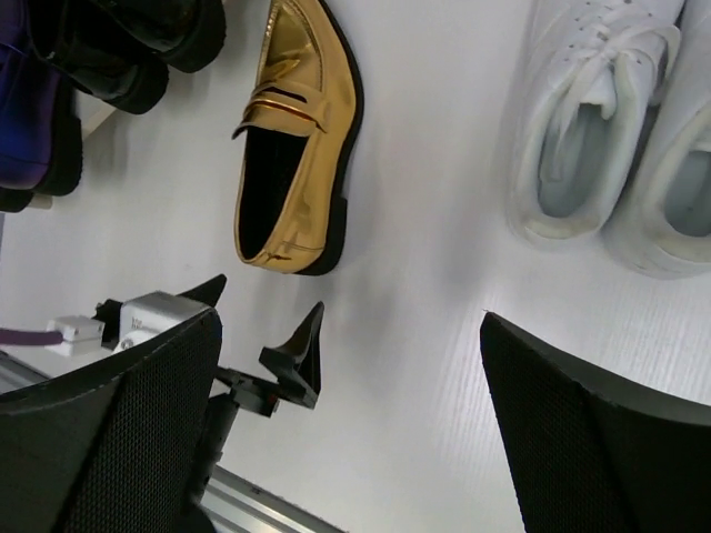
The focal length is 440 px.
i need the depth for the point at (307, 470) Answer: 456 millimetres
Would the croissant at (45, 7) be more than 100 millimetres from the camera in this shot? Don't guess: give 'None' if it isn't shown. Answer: None
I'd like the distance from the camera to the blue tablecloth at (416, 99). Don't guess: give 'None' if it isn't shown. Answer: None
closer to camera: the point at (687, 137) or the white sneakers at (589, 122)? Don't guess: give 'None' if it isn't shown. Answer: the point at (687, 137)
